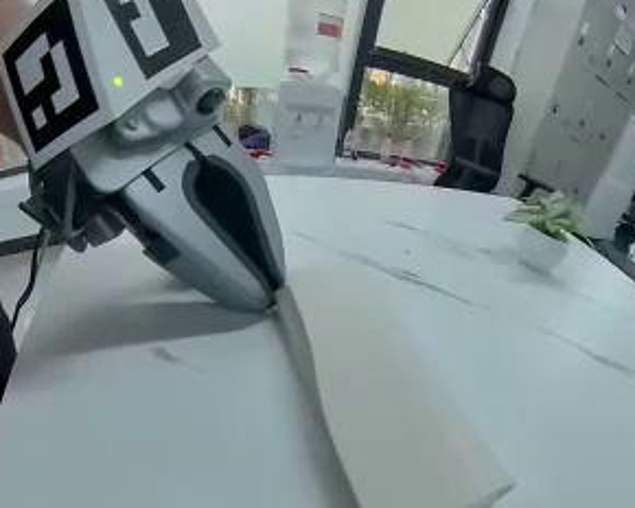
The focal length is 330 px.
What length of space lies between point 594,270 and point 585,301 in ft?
0.440

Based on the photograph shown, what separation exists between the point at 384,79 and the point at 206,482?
259.5 cm

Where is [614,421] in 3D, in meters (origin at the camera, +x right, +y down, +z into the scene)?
(0.195, 0.098, 0.142)

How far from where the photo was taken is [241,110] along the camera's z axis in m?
2.326

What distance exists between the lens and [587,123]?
1816 millimetres

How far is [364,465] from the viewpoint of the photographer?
0.112m

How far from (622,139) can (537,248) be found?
269.5 centimetres

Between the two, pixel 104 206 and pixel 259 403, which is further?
pixel 104 206

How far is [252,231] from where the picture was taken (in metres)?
0.224

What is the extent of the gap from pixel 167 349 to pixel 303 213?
0.224 m

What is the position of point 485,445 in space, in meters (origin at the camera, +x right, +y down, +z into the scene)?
(0.078, 0.087, 0.122)

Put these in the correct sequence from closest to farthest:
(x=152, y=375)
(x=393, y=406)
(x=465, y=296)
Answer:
(x=393, y=406)
(x=152, y=375)
(x=465, y=296)

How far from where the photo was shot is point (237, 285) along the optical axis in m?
0.193

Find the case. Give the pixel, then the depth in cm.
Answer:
(390, 390), 14.8 cm

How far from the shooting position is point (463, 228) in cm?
40.0

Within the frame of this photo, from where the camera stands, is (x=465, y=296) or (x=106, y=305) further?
(x=465, y=296)

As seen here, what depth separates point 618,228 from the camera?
250.8 cm

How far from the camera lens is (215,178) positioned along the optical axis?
0.218 meters
